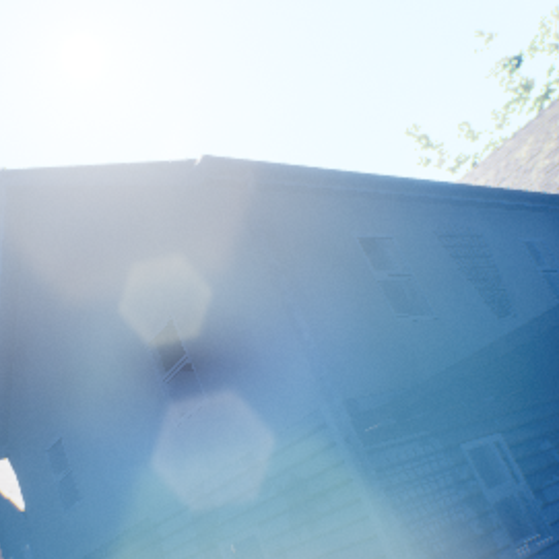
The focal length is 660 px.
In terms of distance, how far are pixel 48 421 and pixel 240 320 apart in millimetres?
6887

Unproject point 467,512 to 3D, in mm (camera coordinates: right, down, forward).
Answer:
(2334, 2997, 8493)

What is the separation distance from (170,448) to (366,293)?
156 inches

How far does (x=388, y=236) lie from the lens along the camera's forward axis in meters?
11.1

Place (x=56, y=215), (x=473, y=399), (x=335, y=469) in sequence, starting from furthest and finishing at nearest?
1. (x=56, y=215)
2. (x=473, y=399)
3. (x=335, y=469)

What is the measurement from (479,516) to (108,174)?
7.36m

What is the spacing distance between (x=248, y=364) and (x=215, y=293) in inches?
46.3

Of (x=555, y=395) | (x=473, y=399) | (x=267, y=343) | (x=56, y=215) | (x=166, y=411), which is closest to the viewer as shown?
(x=267, y=343)

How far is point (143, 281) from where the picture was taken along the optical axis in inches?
427

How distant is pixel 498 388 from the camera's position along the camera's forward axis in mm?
9444

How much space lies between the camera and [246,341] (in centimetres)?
904

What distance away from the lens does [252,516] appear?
29.5ft

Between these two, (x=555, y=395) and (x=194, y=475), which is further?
(x=555, y=395)

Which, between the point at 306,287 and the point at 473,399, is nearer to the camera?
the point at 306,287

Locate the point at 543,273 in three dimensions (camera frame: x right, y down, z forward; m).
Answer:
(5.04, -0.01, 13.94)

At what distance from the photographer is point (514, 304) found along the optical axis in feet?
40.7

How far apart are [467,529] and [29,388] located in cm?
1007

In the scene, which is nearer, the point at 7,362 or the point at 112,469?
the point at 112,469

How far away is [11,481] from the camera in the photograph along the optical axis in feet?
81.1

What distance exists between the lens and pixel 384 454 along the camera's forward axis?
8154 millimetres

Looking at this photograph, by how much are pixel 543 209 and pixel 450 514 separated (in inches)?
355

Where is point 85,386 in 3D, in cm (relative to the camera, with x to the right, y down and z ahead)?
(-384, 212, 1240)

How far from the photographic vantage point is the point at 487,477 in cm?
966
